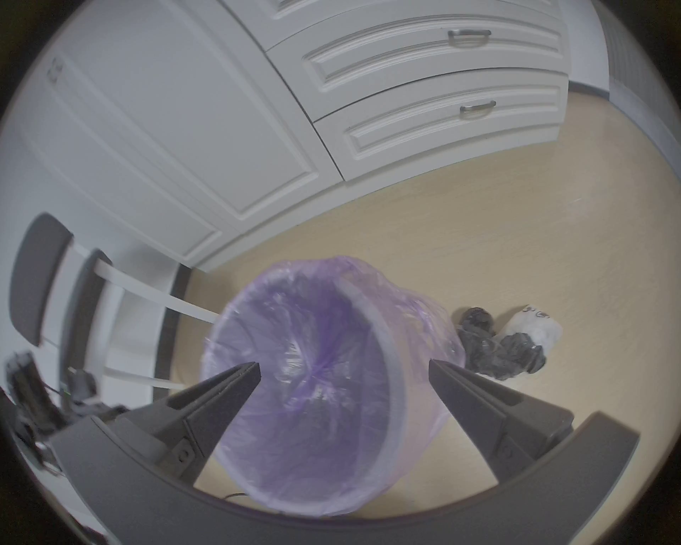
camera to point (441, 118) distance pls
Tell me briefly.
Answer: Depth: 329mm.
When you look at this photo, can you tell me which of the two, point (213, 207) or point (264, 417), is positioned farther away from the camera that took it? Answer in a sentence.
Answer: That would be point (213, 207).
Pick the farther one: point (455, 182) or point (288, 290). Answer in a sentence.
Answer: The more distant is point (455, 182).
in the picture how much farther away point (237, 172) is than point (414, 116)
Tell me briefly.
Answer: Close to 80mm.
